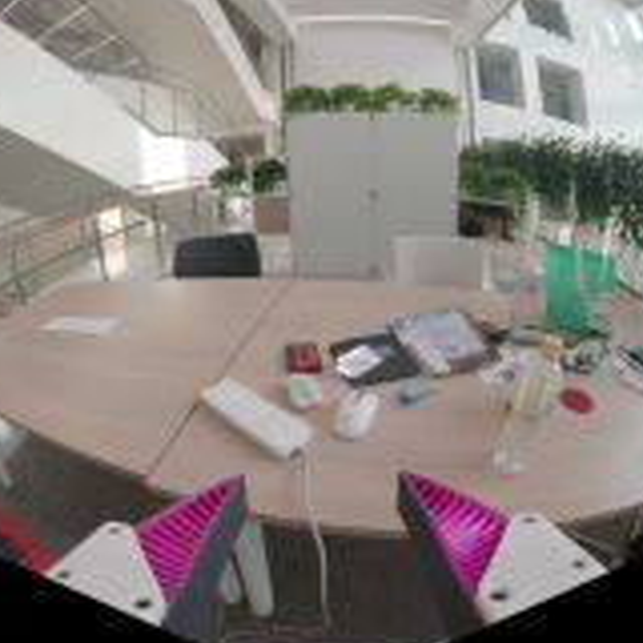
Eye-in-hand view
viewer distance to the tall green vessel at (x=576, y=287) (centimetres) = 83.9
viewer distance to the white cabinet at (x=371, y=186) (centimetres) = 303.6
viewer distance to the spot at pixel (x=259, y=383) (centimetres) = 71.7
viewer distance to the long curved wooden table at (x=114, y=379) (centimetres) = 73.7
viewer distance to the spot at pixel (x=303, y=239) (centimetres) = 331.6
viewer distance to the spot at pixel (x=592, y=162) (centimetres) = 268.8
